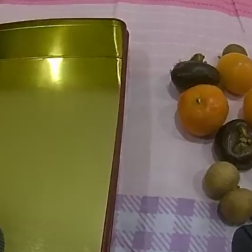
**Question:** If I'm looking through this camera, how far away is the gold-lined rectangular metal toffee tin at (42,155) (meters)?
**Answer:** 0.221 meters from the camera.

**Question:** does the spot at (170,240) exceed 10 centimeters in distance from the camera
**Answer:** Yep.

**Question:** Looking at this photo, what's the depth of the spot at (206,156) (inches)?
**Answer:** That's 8.6 inches.

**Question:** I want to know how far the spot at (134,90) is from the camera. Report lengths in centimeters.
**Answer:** I'd say 26.0 centimeters.

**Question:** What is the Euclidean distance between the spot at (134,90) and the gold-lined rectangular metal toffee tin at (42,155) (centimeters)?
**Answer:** Roughly 10.1 centimeters in a straight line.

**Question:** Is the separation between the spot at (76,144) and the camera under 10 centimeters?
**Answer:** Nope.

